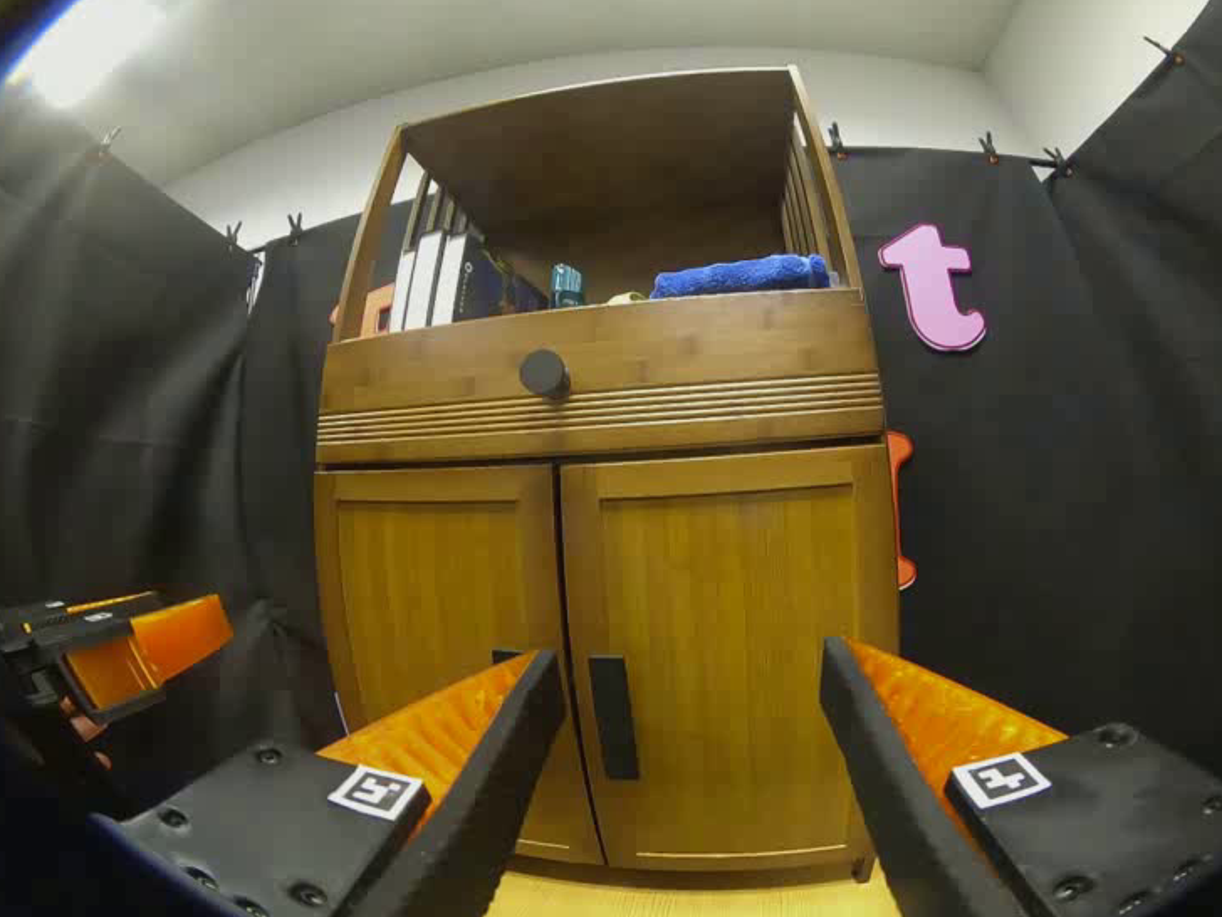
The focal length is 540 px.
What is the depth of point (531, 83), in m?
1.80
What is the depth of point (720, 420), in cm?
44.1
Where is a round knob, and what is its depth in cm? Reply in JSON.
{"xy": [546, 377], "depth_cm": 42.7}
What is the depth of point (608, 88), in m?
0.62
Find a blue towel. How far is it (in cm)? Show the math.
Position in the image: (784, 271)
Opposite edges: (656, 280), (825, 269)
Size in the image = √((825 - 656)² + (280 - 269)²) = 169 px
Actual size ≈ 17.1 cm
Distance from the camera = focal length · actual size / size in the image = 540 · 17.1 / 169 = 54.6 cm
